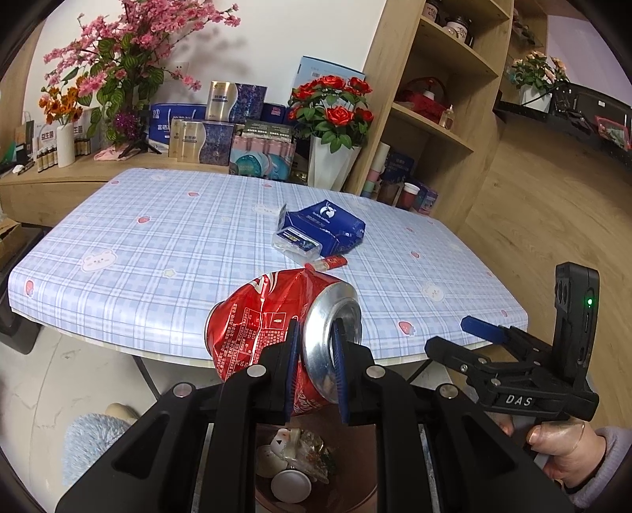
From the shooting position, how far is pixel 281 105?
0.81 m

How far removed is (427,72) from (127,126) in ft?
4.46

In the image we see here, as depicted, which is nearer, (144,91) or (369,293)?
(369,293)

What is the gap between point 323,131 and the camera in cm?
65.2

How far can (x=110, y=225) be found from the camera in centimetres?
33.9

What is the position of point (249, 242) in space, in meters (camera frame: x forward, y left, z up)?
(0.422, 0.115, 0.036)

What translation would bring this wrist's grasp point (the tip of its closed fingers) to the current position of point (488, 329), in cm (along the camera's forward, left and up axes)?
(7.4, -18.6, -3.7)

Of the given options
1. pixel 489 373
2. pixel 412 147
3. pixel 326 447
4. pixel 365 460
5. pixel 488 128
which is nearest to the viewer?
pixel 489 373

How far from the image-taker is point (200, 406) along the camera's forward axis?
0.209 ft

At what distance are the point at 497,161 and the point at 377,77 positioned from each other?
58.7 centimetres

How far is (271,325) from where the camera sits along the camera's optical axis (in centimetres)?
14.3

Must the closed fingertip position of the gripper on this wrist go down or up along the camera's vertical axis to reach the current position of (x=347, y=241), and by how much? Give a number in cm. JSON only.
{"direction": "up", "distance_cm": 7.6}

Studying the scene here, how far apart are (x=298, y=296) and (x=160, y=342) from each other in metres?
0.20

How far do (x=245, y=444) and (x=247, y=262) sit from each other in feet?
1.12

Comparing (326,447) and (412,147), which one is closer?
(326,447)

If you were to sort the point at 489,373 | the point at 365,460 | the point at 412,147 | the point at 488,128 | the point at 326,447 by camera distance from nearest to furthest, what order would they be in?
the point at 489,373
the point at 365,460
the point at 326,447
the point at 488,128
the point at 412,147

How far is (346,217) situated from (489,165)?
2.520 feet

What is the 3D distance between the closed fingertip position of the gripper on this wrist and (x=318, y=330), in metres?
0.02

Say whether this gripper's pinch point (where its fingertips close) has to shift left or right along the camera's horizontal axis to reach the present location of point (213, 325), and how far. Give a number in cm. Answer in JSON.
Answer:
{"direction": "left", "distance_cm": 6.9}

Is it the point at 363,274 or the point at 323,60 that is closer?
the point at 363,274

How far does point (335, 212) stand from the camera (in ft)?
1.78

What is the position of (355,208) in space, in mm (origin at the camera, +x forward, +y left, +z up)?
(714, -125, 163)

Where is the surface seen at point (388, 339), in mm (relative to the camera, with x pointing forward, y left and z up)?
(324, -106, -111)

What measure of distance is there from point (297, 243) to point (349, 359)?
33.0 cm

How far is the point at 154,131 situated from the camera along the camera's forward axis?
29.87 inches

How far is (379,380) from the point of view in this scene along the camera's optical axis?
0.234 ft

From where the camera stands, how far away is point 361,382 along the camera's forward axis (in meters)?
0.07
